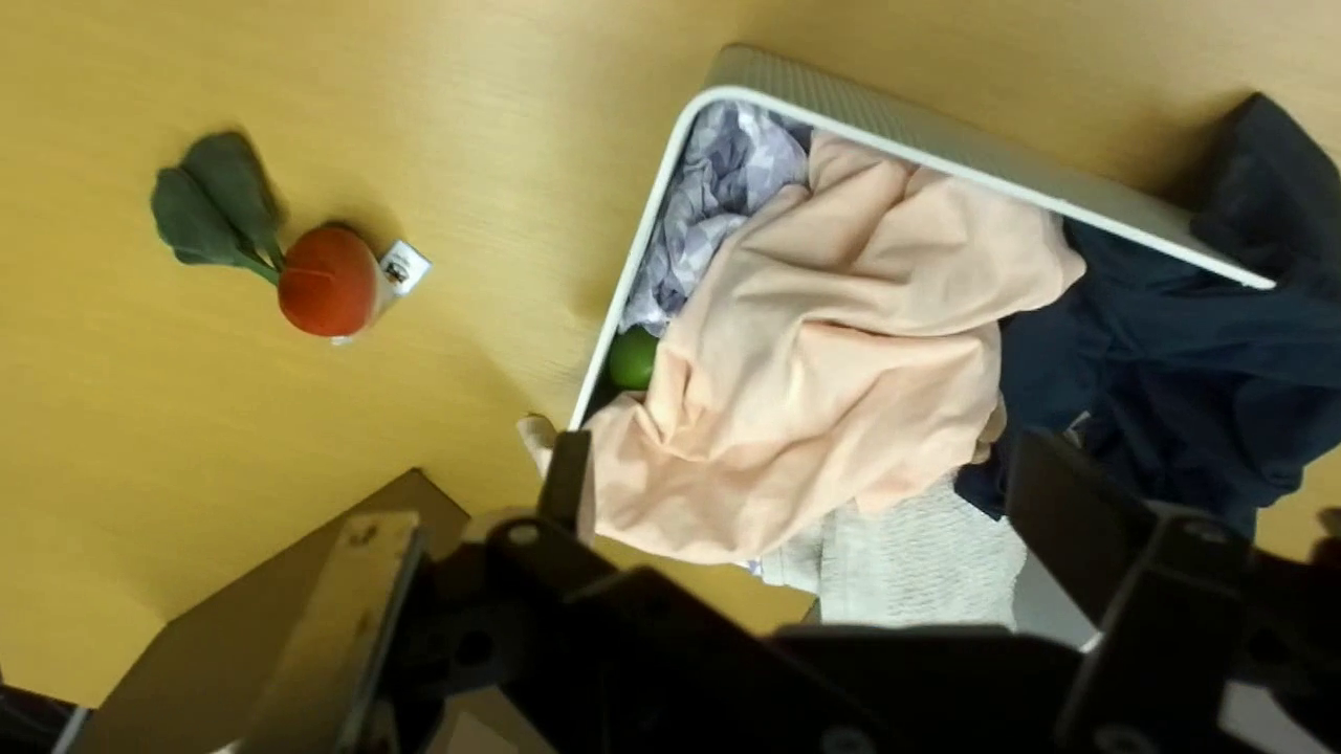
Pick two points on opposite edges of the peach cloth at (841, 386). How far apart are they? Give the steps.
Actual size ≈ 20.0 cm
Edge pixels: (701, 280), (953, 471)
Size in pixels = √((953 − 701)² + (471 − 280)²) = 316 px
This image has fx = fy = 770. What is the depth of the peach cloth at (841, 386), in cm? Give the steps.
Depth = focal length × actual size ÷ size in pixels = 770 × 20.0 ÷ 316 = 48.7 cm
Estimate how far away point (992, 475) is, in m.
0.509
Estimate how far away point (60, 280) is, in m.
0.636
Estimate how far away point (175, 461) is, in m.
0.737
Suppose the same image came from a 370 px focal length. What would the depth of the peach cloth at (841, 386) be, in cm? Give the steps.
Depth = focal length × actual size ÷ size in pixels = 370 × 20.0 ÷ 316 = 23.4 cm
